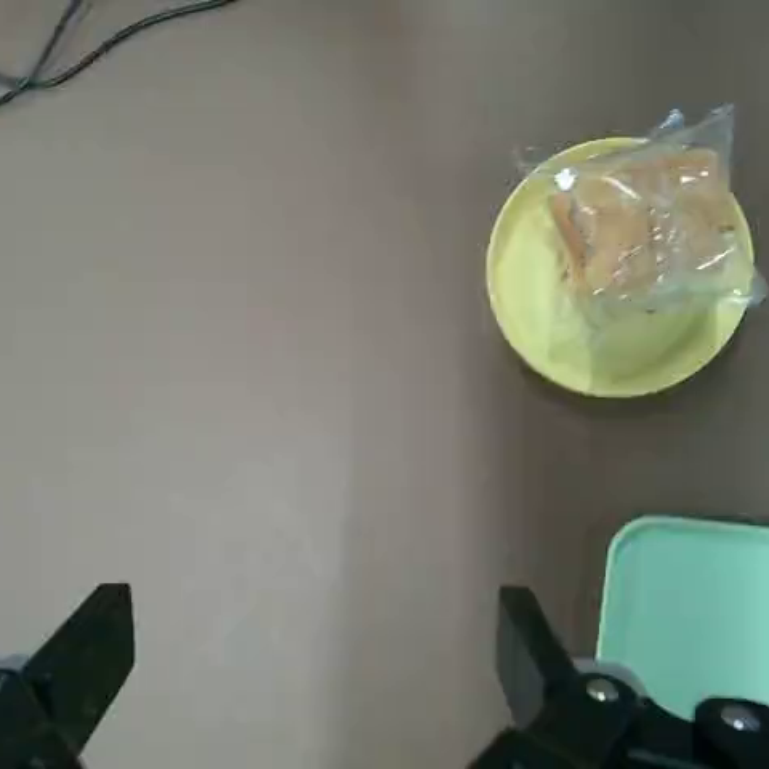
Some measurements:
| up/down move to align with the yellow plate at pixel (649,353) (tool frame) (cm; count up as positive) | +4.1 |
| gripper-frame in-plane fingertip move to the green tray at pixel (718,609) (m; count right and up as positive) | [+0.278, -0.149] |
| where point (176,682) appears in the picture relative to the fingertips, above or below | below |
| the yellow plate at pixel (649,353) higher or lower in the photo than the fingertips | higher |
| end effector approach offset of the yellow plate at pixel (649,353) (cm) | 31.7 |
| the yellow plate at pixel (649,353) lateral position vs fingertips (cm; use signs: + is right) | +22.5 |
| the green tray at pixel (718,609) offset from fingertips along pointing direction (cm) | 29.4 |
